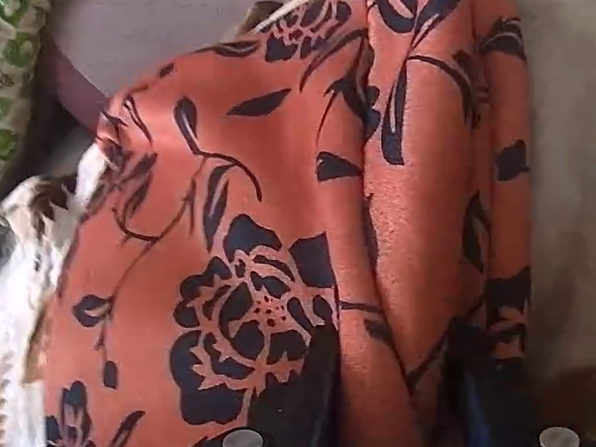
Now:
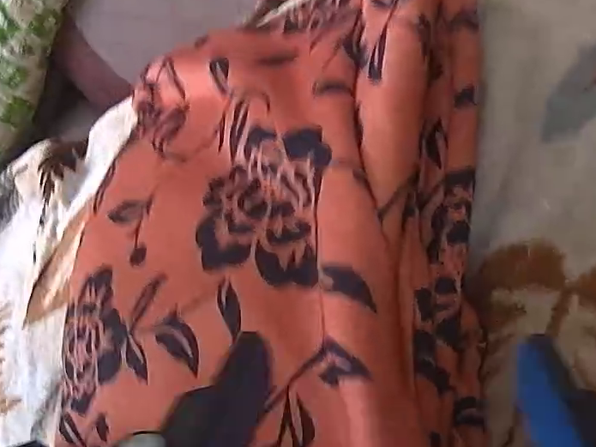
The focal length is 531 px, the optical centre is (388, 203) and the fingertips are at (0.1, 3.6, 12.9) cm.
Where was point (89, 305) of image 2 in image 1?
[69, 428]
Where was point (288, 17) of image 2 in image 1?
[271, 34]
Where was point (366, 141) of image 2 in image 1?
[384, 260]
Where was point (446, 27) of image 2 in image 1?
[480, 54]
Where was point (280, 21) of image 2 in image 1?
[261, 40]
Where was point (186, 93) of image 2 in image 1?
[153, 138]
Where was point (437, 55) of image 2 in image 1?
[473, 101]
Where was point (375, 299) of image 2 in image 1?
out of view
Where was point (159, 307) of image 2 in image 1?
out of view
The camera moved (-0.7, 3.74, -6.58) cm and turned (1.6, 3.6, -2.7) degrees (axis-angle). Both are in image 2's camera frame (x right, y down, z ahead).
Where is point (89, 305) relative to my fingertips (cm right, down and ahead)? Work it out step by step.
Match in image 1: (69, 428)
Lens distortion: too large to triangulate
Depth by eye ≈ 21.8 cm
Right of the camera ≈ -14.1 cm
Down from the camera ≈ 4.8 cm
Offset = (right, down, depth) - fingertips = (-14.1, 4.8, 21.8) - (0.1, 3.6, 12.9) = (-14.2, 1.2, 8.9) cm
Between the fingers? no
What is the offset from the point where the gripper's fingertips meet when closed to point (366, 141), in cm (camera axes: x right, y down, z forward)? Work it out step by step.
Match in image 1: (384, 260)
Lens distortion: small
Without the rotation = (384, 260) rotated by (-1.6, -3.6, 2.7) degrees = (347, 274)
Shift in y = 274 - 141 = 133 px
Pixels from centre = 274 - 203 = 71 px
Depth = (focal length * move down - pixels from centre * move ahead) / shift = (531 * 3.74 - 71 * (-6.58)) / 133 = (1985.94 - (-467.18)) / 133 = 2453.12 / 133 = 18.4 cm
Right of the camera = (x - centre x) * depth / focal length = (366 - 388) * 18.4 / 531 = -0.8 cm
Down from the camera = (y - centre y) * depth / focal length = (141 - 203) * 18.4 / 531 = -2.1 cm
Offset = (right, down, depth) - fingertips = (-0.8, -2.1, 18.4) - (0.1, 3.6, 12.9) = (-0.9, -5.7, 5.5) cm
Between the fingers? no
